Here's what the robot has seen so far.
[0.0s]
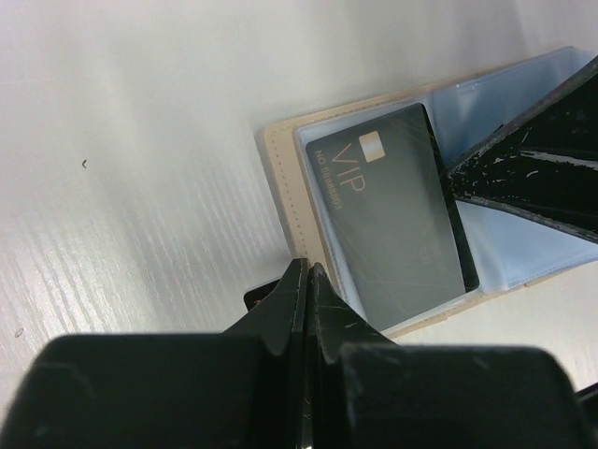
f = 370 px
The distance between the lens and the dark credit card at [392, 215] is 154 millimeters.
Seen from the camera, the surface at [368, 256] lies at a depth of 155 millimeters.
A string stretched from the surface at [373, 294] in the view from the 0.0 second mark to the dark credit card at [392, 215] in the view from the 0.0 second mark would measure 35 millimeters.
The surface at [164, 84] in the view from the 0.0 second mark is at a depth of 141 millimeters.
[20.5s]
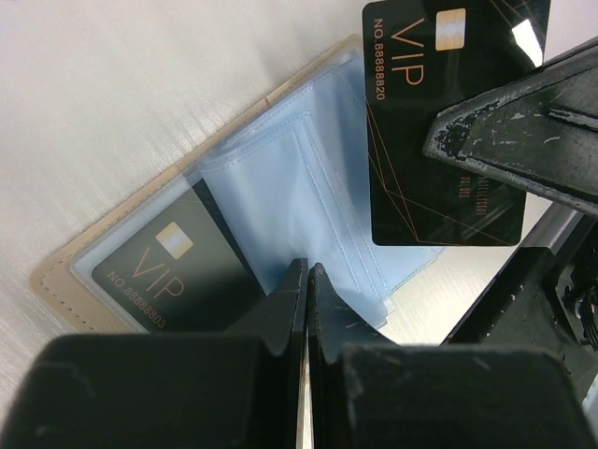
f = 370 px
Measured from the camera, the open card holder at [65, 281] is 115 millimeters away.
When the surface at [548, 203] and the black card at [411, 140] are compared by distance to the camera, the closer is the black card at [411, 140].
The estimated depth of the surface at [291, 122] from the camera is 141 millimeters.
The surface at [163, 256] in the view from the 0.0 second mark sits 146 millimeters from the camera.
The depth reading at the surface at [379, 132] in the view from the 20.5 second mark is 130 millimeters.
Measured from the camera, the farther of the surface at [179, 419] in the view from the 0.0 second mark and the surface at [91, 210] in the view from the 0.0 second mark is the surface at [91, 210] in the view from the 0.0 second mark.
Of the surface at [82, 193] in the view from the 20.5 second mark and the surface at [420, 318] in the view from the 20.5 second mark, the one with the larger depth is the surface at [420, 318] in the view from the 20.5 second mark.
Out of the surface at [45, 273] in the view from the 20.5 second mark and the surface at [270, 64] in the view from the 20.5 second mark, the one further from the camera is the surface at [270, 64] in the view from the 20.5 second mark.
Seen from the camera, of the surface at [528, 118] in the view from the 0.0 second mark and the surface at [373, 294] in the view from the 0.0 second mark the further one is the surface at [373, 294] in the view from the 0.0 second mark.
